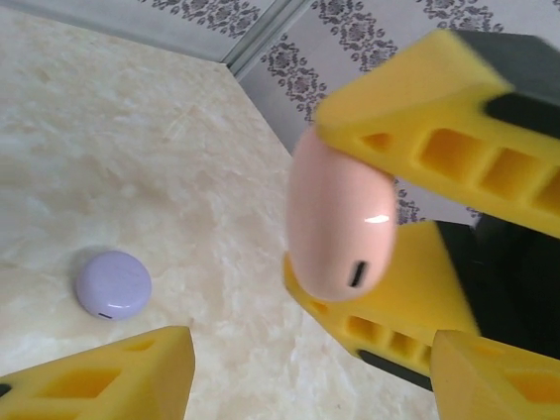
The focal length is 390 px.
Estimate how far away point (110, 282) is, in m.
0.26
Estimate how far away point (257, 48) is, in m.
0.72
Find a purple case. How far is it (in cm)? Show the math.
Position in the image: (113, 283)
Opposite edges: (88, 262), (138, 311)
Apparent size = √((138 − 88)² + (311 − 262)²) = 70 px
True size ≈ 4.7 cm
Distance = focal length × true size / apparent size = 390 × 4.7 / 70 = 26.2 cm
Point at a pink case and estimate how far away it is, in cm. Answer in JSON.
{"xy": [336, 226], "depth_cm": 8.4}
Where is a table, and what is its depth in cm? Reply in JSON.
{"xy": [149, 143], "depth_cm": 40.4}
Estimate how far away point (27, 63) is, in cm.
34.1
